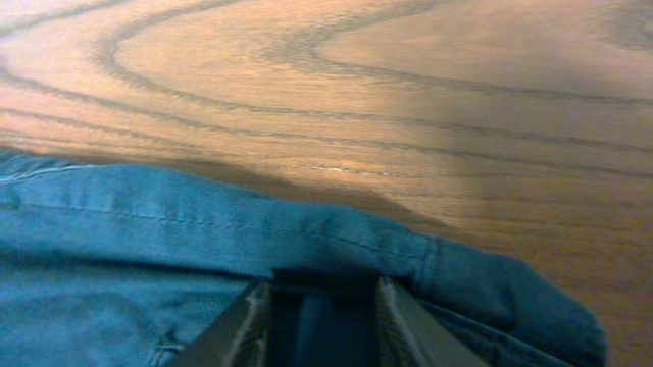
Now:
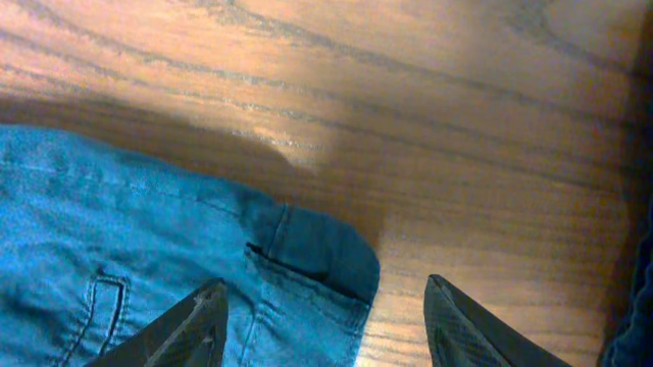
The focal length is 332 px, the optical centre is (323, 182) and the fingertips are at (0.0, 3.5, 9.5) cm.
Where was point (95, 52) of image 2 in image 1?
[181, 107]
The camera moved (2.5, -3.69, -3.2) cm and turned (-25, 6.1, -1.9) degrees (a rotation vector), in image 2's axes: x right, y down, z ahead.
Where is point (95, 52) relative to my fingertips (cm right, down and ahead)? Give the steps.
Same point in image 1: (181, 107)
Lens distortion: small
With the camera's turn undone = (181, 107) rotated by (25, -6.1, 1.9) degrees = (101, -95)
Parallax in y = -95 - 52 = -147 px
Pixels from centre = -95 - 182 = -277 px
Depth = (focal length * move down - pixels from centre * move ahead) / parallax = (332 * (-3.69) - (-277) * (-3.2)) / (-147) = (-1225.08 - 886.4) / (-147) = -2111.48 / (-147) = 14.4 cm
Right of the camera = (x - centre x) * depth / focal length = (95 - 323) * 14.4 / 332 = -9.9 cm
Down from the camera = (y - centre y) * depth / focal length = (52 - 182) * 14.4 / 332 = -5.6 cm
Offset = (right, down, depth) - fingertips = (-9.9, -5.6, 14.4) - (0.0, 3.5, 9.5) = (-9.9, -9.1, 4.9) cm
Between the fingers? no
